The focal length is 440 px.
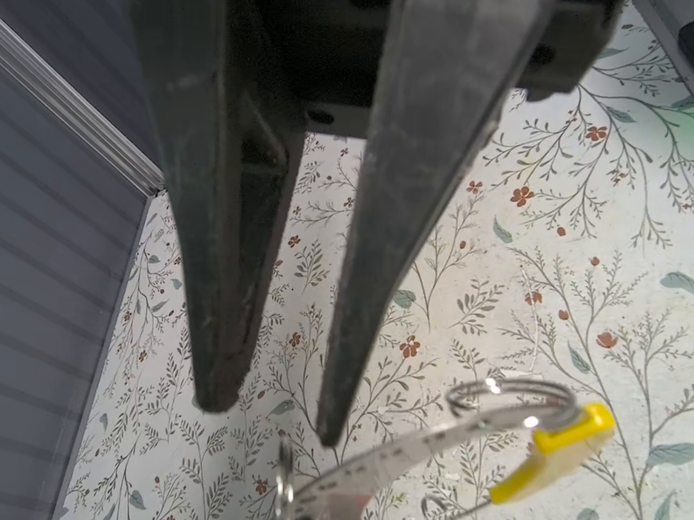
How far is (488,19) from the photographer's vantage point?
0.068 meters

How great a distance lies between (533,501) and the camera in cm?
30.1

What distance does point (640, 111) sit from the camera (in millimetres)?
421

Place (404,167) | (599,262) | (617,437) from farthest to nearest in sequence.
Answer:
(599,262)
(617,437)
(404,167)

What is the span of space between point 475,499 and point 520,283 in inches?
6.44

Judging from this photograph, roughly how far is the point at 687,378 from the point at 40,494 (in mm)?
677

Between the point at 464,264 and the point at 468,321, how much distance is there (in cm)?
5.4

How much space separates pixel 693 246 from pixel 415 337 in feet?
0.665

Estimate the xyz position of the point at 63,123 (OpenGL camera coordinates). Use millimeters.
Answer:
(-471, 211, -690)

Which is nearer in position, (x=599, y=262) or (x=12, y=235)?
(x=599, y=262)

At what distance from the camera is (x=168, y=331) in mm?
565

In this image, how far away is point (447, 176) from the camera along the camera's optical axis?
72mm

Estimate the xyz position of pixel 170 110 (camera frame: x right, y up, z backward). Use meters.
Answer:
(-0.031, 0.024, -0.076)

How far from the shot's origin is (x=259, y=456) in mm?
406

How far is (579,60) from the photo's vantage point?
0.109 meters

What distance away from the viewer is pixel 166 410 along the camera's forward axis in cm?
49.3

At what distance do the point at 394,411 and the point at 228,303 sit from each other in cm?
31.4

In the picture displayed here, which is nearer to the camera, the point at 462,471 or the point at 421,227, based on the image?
the point at 421,227

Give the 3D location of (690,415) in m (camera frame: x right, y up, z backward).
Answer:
(0.206, -0.090, -0.294)

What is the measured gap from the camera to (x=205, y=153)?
3.01 inches

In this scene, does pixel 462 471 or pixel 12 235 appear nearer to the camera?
pixel 462 471

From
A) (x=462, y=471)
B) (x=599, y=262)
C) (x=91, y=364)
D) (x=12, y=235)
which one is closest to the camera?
(x=462, y=471)

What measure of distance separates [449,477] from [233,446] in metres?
0.214
